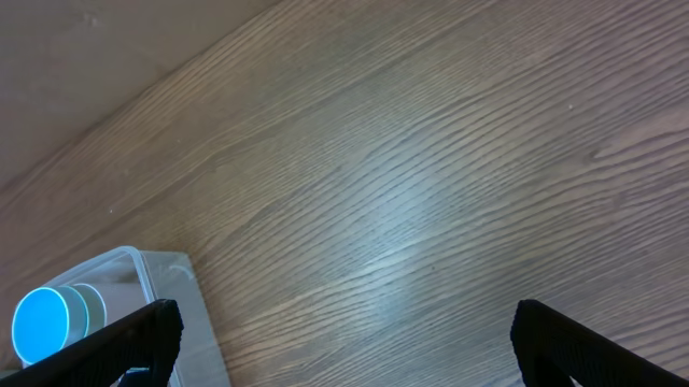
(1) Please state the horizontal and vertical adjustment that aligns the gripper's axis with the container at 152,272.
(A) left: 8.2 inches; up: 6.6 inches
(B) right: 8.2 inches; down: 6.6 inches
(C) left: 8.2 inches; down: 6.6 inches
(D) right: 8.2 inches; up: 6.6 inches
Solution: C
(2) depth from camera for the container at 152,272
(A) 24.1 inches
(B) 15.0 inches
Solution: B
